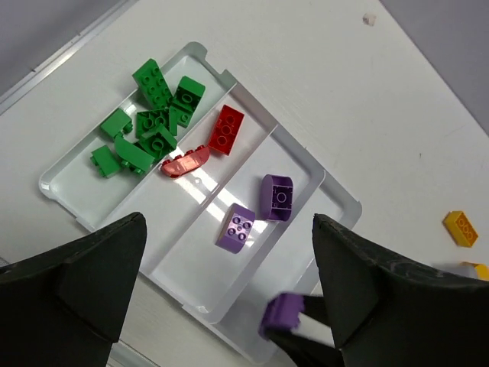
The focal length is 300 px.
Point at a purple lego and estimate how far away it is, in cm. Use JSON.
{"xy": [277, 187], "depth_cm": 40.8}
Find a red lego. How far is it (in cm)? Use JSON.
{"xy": [226, 128], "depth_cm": 40.9}
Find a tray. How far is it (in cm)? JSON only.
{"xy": [225, 288], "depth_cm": 40.9}
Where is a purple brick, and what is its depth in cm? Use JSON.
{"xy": [280, 316], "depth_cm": 27.1}
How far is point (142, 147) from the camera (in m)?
0.364
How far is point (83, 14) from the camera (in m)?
0.386
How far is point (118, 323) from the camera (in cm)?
11.7
